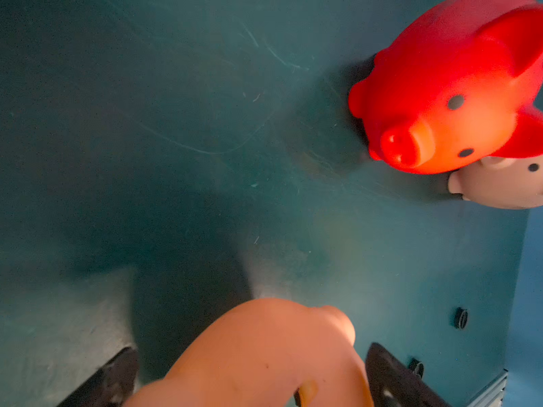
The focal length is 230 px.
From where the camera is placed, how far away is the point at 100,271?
0.383 feet

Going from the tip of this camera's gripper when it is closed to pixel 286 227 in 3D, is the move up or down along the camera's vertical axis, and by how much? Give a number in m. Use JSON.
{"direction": "up", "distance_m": 0.036}

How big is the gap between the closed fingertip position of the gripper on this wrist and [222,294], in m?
0.072

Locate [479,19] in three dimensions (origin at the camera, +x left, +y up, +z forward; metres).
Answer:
(-0.116, 0.097, 0.146)

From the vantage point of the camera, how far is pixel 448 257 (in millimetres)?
360

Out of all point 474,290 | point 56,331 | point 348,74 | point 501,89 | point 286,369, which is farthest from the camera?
point 474,290

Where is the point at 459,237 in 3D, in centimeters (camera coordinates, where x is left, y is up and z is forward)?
(-28.3, -5.0, 37.3)

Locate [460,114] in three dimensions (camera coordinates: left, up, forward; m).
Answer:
(-0.113, 0.050, 0.152)

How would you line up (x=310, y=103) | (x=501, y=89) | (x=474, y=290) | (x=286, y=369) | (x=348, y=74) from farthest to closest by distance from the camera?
(x=474, y=290)
(x=348, y=74)
(x=310, y=103)
(x=501, y=89)
(x=286, y=369)

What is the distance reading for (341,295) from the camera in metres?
0.233

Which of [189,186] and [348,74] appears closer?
[189,186]

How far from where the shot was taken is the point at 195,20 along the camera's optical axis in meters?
0.135

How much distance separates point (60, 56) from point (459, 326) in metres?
0.570

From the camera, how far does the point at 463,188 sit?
32.3cm

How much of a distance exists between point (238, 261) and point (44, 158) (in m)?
0.122

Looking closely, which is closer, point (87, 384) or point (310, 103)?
point (87, 384)

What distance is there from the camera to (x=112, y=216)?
0.118m

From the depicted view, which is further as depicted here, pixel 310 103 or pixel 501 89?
pixel 310 103

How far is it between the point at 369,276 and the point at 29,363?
27.7 cm

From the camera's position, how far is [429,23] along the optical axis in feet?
0.524

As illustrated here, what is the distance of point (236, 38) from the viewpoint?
0.491 ft

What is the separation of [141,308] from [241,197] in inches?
3.58

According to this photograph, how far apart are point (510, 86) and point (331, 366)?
0.560 feet

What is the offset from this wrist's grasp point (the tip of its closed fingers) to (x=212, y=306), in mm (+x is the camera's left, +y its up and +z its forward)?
(33, -14, 63)

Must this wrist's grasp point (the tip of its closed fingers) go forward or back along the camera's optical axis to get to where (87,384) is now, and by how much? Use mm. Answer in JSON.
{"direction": "back", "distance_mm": 29}

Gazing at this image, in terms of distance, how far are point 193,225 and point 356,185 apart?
0.521 feet

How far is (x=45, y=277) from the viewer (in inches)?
4.08
